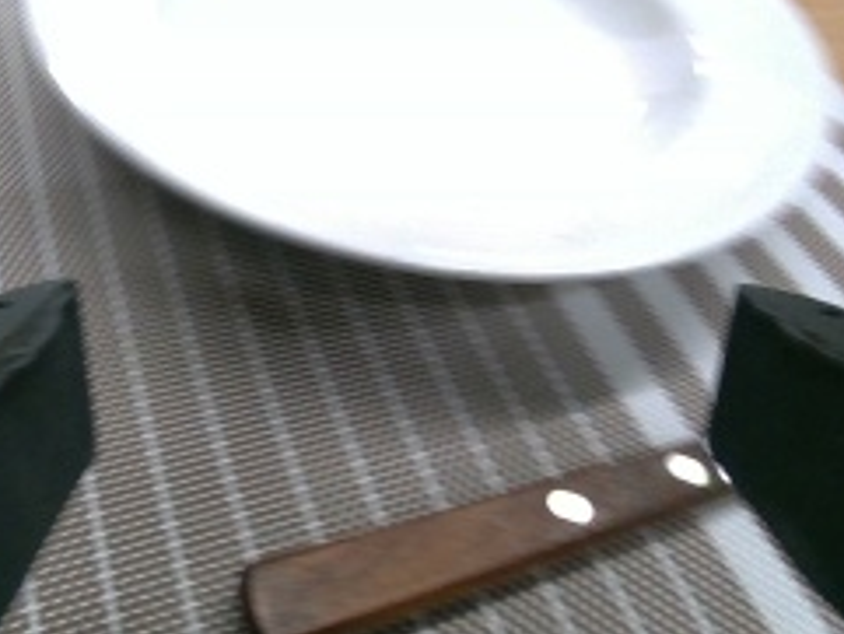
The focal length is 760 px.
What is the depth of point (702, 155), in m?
0.18
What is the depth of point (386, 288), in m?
0.18
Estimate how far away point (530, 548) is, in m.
0.14
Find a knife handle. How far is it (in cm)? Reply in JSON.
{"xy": [478, 541], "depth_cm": 13.7}
